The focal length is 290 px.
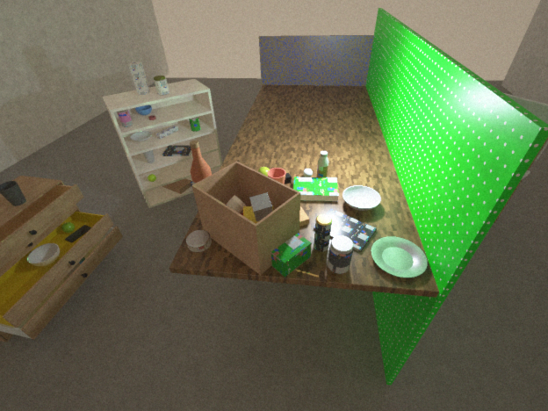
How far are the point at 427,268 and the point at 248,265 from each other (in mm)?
586

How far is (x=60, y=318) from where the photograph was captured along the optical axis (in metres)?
1.620

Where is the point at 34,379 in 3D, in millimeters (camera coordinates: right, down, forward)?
(-1152, 839, 1376)

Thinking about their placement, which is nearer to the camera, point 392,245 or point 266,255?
point 266,255

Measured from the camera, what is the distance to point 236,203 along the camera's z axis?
1.014 m

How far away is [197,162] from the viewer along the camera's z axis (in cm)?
103.7

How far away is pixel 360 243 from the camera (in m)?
1.003

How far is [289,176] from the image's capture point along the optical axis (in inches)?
50.93

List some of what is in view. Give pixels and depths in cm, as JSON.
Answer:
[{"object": "block", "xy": [261, 205], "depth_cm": 88.6}, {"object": "can", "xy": [198, 241], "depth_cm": 100.3}, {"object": "book", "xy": [317, 189], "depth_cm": 122.1}, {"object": "bowl", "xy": [361, 198], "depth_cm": 121.0}]

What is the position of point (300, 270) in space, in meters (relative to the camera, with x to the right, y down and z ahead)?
(0.087, 0.212, 0.926)

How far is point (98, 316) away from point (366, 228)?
1550 millimetres

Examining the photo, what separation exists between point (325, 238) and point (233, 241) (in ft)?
1.003

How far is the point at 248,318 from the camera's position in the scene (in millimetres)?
1585

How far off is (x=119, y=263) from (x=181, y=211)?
594 mm

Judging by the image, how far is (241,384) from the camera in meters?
1.334

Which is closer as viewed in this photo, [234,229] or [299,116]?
[234,229]

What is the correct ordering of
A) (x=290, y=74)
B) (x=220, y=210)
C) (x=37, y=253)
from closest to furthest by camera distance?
(x=220, y=210) < (x=37, y=253) < (x=290, y=74)

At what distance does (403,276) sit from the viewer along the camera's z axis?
0.887 meters
